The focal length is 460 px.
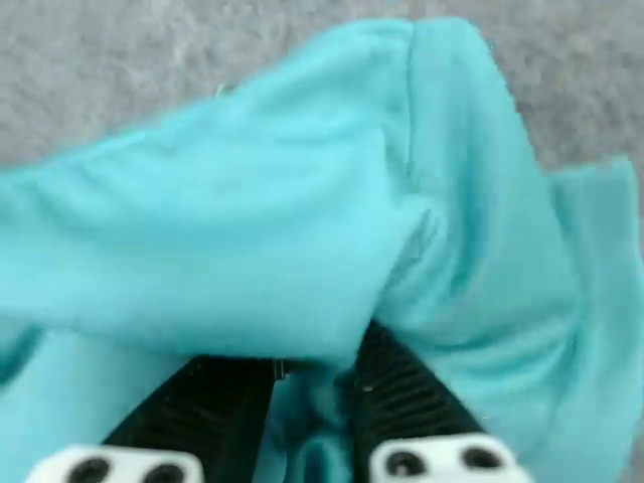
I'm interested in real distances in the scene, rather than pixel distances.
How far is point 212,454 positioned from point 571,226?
3.85 inches

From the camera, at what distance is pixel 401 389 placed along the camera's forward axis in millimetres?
91

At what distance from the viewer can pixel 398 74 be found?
106 mm

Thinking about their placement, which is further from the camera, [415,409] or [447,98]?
[447,98]

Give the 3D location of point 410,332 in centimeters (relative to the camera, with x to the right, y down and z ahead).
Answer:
(2.4, 2.3, 11.2)

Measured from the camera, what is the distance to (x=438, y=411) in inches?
3.38

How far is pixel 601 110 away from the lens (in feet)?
0.37

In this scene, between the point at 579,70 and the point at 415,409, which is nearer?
the point at 415,409

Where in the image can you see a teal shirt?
(302, 191)

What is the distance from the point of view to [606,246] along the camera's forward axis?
0.12 metres

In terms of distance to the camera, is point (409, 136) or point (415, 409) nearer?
point (415, 409)

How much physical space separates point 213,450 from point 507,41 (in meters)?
0.11

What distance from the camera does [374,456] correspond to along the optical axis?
74 mm

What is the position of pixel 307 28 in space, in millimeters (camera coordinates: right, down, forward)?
(-1, -48, 105)

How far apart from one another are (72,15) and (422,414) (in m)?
0.11

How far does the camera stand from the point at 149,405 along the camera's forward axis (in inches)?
3.49

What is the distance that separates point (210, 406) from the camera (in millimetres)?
91

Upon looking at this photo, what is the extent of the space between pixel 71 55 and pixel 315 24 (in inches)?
2.22
